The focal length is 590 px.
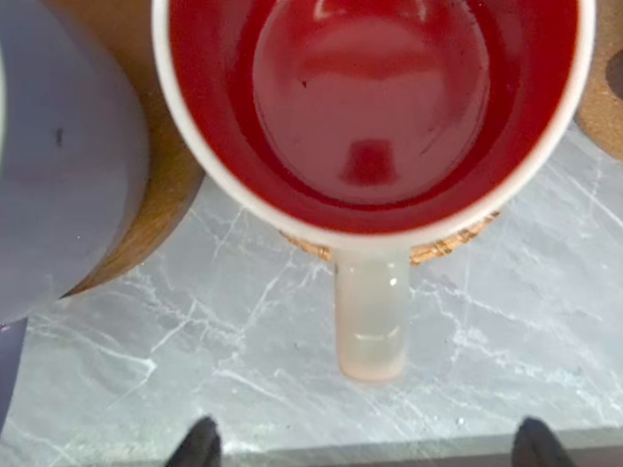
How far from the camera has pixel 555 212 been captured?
7.51 inches

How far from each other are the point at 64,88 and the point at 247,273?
9.1cm

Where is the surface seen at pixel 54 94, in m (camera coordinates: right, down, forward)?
(-0.050, -0.027, 0.120)

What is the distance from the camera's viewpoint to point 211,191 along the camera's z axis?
20.1 centimetres

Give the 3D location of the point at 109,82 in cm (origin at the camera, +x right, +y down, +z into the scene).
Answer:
(-5.3, -3.8, 15.9)

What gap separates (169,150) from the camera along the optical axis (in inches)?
7.54

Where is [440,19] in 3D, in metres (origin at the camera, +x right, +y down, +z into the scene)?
(0.039, -0.060, 0.168)

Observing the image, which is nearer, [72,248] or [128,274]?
[72,248]

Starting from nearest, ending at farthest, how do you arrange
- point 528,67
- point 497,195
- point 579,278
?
point 497,195 → point 528,67 → point 579,278

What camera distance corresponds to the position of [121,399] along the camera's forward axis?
0.208m

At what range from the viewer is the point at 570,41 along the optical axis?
10.6cm

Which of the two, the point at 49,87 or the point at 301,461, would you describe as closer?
the point at 49,87

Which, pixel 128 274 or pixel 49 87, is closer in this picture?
pixel 49 87

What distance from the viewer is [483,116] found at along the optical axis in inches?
6.67

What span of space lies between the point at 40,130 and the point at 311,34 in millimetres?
86

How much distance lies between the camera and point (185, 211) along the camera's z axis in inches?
7.85

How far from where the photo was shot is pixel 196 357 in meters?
0.205

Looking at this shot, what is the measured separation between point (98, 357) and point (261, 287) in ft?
0.182

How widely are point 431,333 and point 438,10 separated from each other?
0.314 ft

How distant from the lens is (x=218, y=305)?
0.666 feet

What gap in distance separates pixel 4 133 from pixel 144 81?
90 mm

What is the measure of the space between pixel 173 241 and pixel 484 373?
0.353 ft

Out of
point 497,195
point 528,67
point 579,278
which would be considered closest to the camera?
point 497,195
